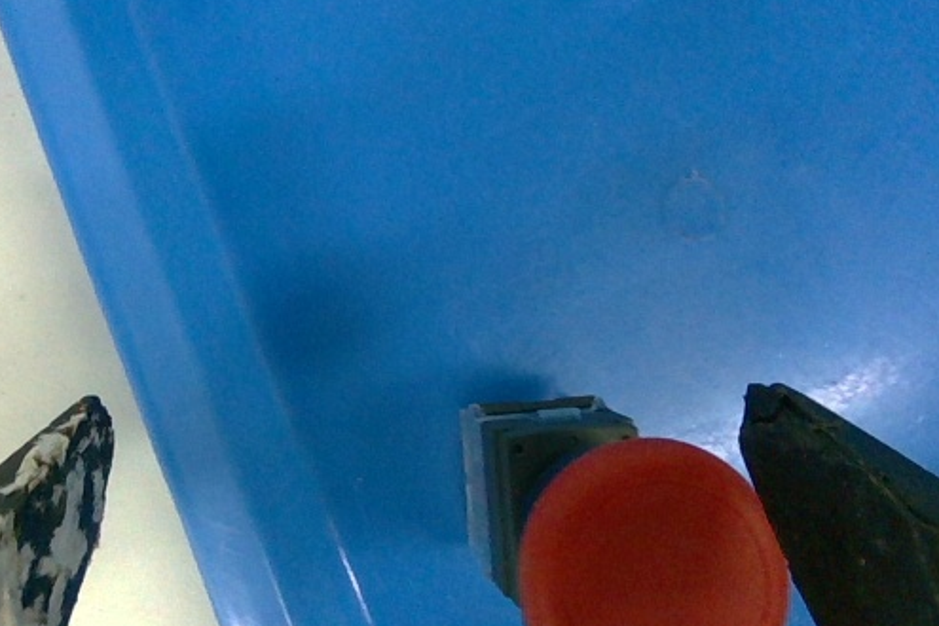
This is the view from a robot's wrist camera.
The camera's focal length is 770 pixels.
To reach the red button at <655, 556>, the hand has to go right.
